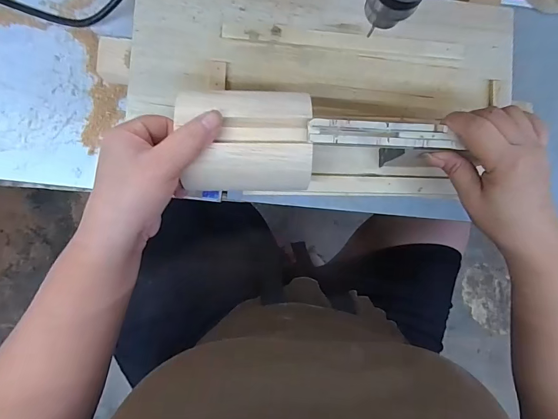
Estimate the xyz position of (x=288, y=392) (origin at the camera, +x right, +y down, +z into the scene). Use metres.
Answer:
(0.006, 0.099, 0.186)

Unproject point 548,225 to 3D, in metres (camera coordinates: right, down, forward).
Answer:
(0.197, 0.011, 0.239)

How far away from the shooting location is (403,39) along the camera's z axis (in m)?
0.34

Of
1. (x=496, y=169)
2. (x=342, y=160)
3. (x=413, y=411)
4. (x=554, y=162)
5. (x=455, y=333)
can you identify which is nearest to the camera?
(x=413, y=411)

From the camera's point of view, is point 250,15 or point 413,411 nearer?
point 413,411

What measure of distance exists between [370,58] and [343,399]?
0.30m

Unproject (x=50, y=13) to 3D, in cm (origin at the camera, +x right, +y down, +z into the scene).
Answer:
(-23.0, -19.9, 36.3)

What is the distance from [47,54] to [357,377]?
408 mm

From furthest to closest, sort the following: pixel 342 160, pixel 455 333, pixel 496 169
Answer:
pixel 455 333, pixel 342 160, pixel 496 169

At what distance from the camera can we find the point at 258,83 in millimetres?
342

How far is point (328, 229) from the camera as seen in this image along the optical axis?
1067mm

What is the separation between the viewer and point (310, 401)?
0.18 metres

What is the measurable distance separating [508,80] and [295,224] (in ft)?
2.51

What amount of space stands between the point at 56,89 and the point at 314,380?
36.3 cm

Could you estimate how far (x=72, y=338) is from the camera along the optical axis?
0.23 metres

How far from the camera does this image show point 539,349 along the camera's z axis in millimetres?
254

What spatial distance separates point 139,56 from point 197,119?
0.15 meters

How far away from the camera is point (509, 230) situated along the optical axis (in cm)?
23.7

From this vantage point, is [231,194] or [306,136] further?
[231,194]

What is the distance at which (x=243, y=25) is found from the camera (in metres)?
0.34

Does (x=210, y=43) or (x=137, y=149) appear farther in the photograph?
(x=210, y=43)

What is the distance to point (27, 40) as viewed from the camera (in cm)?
35.9

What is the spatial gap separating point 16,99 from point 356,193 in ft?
1.13
